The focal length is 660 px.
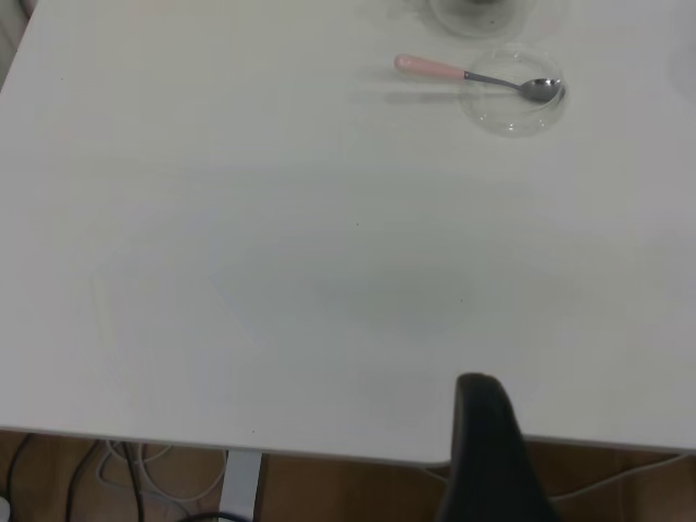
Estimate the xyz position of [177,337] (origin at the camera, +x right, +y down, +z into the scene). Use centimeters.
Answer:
(-12.7, 4.9, 47.6)

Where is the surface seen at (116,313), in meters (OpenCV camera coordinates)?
(-0.172, 0.033, 0.485)

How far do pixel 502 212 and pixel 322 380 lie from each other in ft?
0.628

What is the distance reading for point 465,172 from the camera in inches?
21.06

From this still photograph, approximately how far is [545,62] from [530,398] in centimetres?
30.1

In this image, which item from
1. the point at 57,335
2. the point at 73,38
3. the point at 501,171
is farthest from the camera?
the point at 73,38

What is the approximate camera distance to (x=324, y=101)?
22.38 inches

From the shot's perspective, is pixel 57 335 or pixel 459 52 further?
pixel 459 52

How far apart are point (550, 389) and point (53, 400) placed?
0.338 meters

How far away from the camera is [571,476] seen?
1.139 m

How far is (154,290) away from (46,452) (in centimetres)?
89.3

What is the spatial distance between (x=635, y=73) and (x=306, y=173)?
0.970 feet

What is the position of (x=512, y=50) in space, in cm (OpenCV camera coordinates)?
(13.8, -19.2, 59.0)

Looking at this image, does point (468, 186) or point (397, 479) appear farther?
point (397, 479)

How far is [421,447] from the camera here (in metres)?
0.441

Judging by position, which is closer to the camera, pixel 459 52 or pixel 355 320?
pixel 355 320

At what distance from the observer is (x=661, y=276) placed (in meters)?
0.492

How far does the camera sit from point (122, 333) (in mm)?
478

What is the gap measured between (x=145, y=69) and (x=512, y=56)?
321mm

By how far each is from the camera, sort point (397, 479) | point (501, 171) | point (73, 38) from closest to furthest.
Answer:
point (501, 171)
point (73, 38)
point (397, 479)

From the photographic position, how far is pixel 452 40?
1.958 feet

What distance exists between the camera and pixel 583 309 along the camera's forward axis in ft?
1.578

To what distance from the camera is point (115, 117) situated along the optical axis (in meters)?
0.562
